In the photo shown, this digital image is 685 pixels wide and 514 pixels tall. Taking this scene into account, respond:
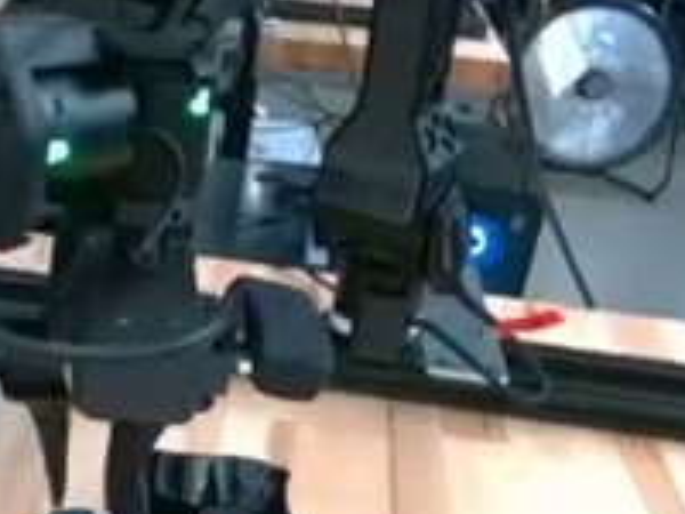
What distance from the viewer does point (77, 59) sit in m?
0.376

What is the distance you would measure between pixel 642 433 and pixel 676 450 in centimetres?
2.2

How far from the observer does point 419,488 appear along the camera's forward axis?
25.16 inches

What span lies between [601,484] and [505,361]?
10.9 cm

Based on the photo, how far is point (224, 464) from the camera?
561mm

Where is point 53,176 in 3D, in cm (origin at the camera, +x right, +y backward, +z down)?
(-10.3, -39.5, -3.0)

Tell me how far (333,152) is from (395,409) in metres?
0.163

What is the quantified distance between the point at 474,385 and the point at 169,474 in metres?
0.239

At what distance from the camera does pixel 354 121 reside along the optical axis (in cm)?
67.3

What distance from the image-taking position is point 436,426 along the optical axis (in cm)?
70.7

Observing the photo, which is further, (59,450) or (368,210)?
(368,210)

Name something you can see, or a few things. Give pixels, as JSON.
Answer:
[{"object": "flat square plate", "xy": [200, 498]}]

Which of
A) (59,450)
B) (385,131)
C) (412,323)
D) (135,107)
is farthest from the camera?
(412,323)

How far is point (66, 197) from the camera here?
425 mm

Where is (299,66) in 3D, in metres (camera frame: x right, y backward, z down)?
(-0.068, -1.653, -0.267)

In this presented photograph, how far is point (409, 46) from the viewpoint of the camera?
0.648 metres

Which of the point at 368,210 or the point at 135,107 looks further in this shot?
the point at 368,210

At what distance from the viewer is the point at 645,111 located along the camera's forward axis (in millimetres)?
3874
